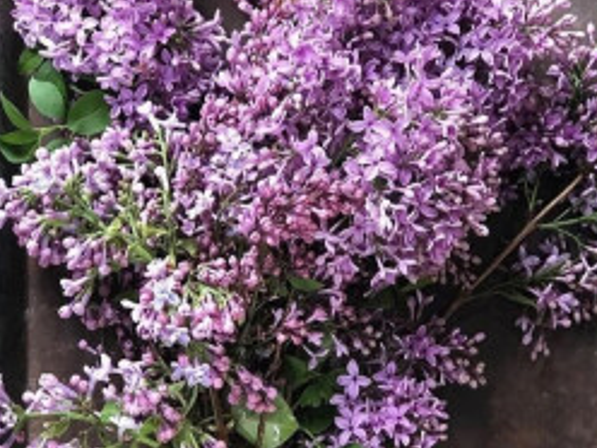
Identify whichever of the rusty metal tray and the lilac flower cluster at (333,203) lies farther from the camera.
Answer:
The rusty metal tray.
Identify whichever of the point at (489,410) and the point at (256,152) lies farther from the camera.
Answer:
The point at (489,410).
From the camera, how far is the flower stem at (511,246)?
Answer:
73.8 centimeters.
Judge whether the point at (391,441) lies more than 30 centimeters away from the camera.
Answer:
Yes.
